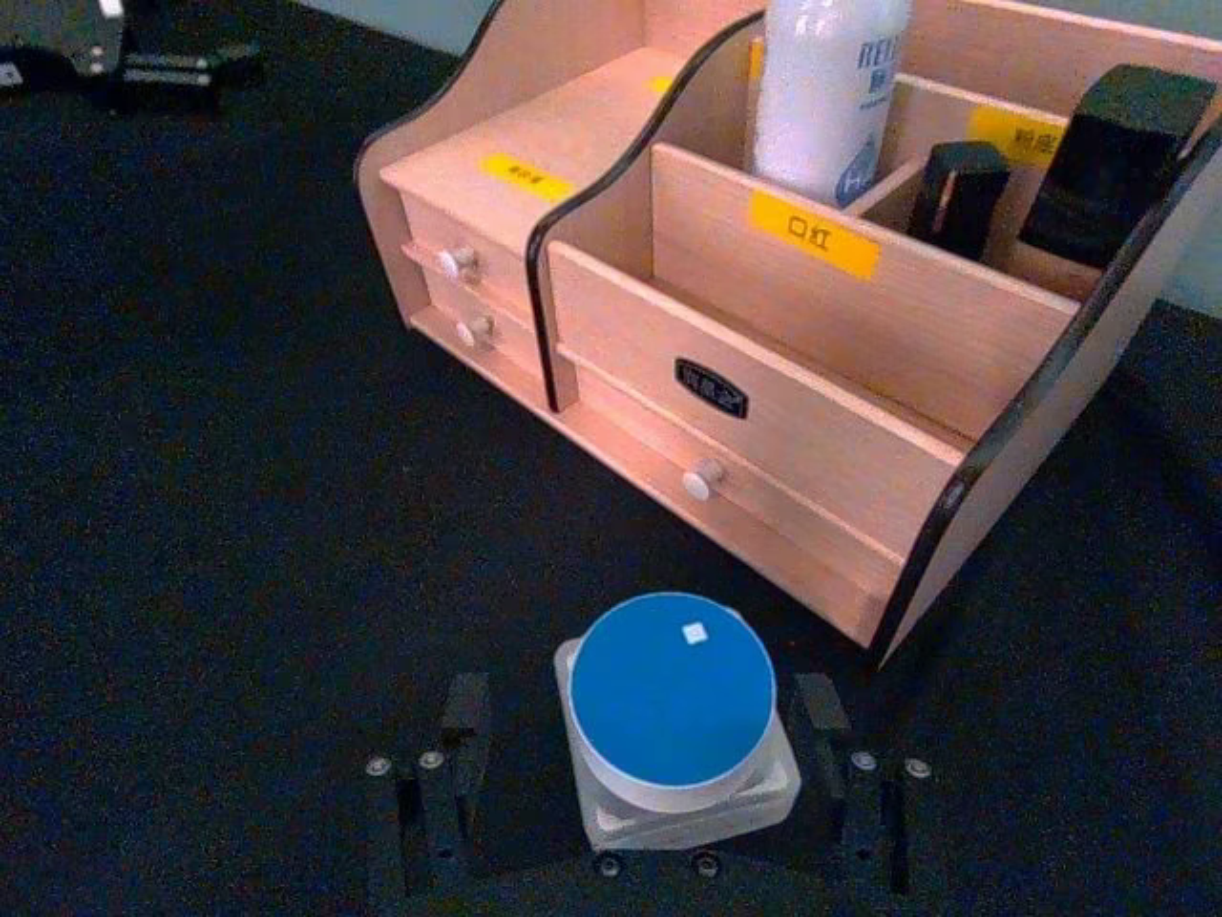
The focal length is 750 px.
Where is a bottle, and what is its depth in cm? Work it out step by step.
Position in the image: (833, 48)
Edges: (763, 80), (888, 107)
Size in the image = √((888 − 763)² + (107 − 80)²) = 128 px
True size ≈ 4.2 cm
Depth = focal length × true size / size in the image = 750 × 4.2 / 128 = 24.6 cm
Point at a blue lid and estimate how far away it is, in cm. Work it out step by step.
Position in the image: (673, 686)
Edges: (601, 618), (743, 760)
Size in the image = √((743 − 601)² + (760 − 618)²) = 201 px
True size ≈ 5.0 cm
Depth = focal length × true size / size in the image = 750 × 5.0 / 201 = 18.7 cm
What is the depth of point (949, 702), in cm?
24.2
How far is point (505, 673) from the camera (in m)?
0.26
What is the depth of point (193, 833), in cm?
23.2
